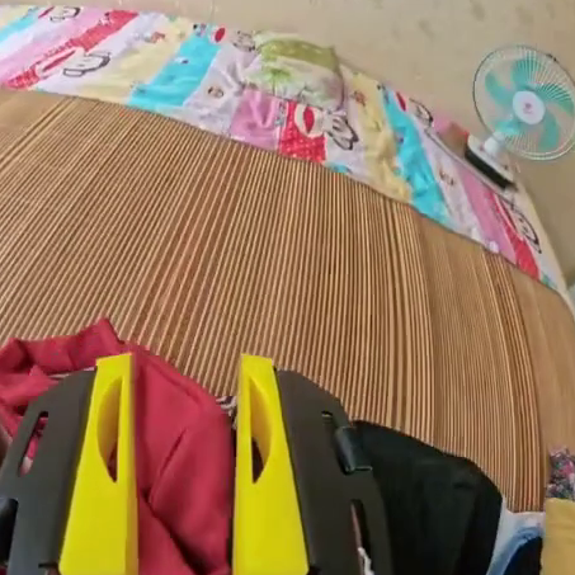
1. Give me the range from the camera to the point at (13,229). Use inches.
~16.7in
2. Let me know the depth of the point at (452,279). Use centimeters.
~74.0cm
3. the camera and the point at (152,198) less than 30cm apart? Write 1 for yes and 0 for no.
0
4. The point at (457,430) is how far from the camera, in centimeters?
~51.5cm
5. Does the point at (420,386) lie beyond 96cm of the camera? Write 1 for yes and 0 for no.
0
